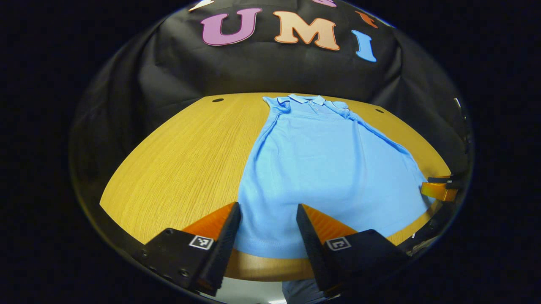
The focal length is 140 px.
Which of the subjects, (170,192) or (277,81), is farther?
(277,81)

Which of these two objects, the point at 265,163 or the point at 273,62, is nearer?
the point at 265,163

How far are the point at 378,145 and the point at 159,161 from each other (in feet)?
1.608

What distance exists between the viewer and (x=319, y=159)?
8.48 inches

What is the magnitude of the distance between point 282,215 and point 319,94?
2.310 ft

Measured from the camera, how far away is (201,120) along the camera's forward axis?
13.47 inches

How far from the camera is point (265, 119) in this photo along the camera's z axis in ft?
1.111

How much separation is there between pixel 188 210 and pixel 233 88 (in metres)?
0.644

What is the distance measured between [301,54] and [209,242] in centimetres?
74.5

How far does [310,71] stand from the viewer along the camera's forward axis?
52.8 centimetres

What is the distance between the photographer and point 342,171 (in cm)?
19.2

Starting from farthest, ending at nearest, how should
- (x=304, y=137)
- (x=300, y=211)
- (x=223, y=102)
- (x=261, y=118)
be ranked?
(x=223, y=102), (x=261, y=118), (x=304, y=137), (x=300, y=211)

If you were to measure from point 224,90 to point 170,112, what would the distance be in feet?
1.173

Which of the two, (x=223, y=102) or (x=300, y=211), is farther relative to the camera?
(x=223, y=102)

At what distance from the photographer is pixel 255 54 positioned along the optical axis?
0.457 meters

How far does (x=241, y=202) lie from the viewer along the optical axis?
0.149 meters

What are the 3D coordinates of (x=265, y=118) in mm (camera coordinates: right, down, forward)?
(-12, -106, 343)

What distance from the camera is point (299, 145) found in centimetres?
24.5

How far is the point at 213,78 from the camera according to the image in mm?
526

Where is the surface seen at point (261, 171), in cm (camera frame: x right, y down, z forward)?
(-1.3, 2.9, 19.2)

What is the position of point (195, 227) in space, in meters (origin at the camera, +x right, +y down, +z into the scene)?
(-0.062, 0.069, 0.084)

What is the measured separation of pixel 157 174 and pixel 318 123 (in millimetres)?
378

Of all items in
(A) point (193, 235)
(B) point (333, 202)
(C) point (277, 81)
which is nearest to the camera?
(A) point (193, 235)
